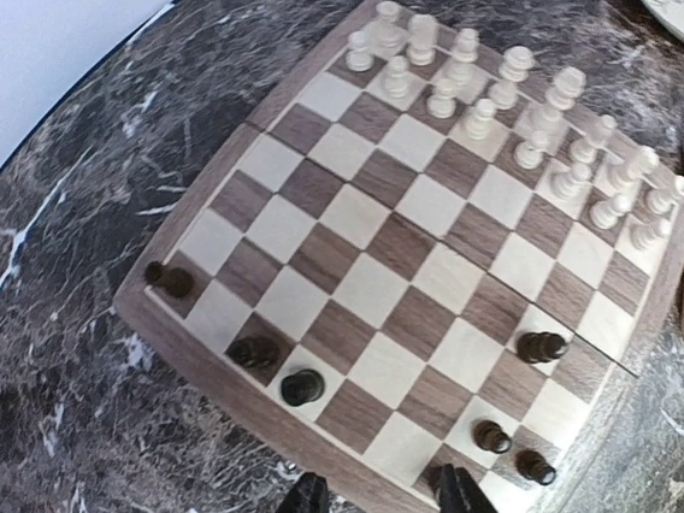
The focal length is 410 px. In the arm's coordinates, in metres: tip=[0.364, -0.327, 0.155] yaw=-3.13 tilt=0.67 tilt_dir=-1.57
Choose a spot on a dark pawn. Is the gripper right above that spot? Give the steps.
Dark pawn: pixel (172, 279)
Spot straight below the gripper: (381, 429)
Gap right in the image ≈ -0.109 m
Gap up in the image ≈ 0.075 m
Image right, in the arm's axes = (cos(yaw), sin(yaw)) = (cos(-3.13), sin(-3.13)) = (-1.000, -0.012)
Image up, in the arm's axes = (-sin(yaw), cos(yaw)) = (0.012, -1.000)
Move = gap right * image right + gap up * image up = -0.109 * (-1.000, -0.012) + 0.075 * (0.012, -1.000) = (0.110, -0.074) m
Target = tip + move = (0.364, -0.327) + (0.110, -0.074) = (0.474, -0.401) m
Distance to move = sqrt(0.110^2 + (-0.074)^2) = 0.133 m
Lined up (within 0.02 m)? 0.133 >= 0.02, so no
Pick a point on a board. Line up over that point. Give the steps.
Board: pixel (357, 234)
Spot straight below the gripper: (381, 429)
Gap right in the image ≈ -0.011 m
Gap up in the image ≈ 0.104 m
Image right, in the arm's axes = (cos(yaw), sin(yaw)) = (cos(-3.13), sin(-3.13)) = (-1.000, -0.012)
Image up, in the arm's axes = (-sin(yaw), cos(yaw)) = (0.012, -1.000)
Move = gap right * image right + gap up * image up = -0.011 * (-1.000, -0.012) + 0.104 * (0.012, -1.000) = (0.012, -0.104) m
Target = tip + move = (0.364, -0.327) + (0.012, -0.104) = (0.376, -0.431) m
Distance to move = sqrt(0.012^2 + (-0.104)^2) = 0.105 m
Lined up to begin with (within 0.02 m)? 0.105 >= 0.02, so no
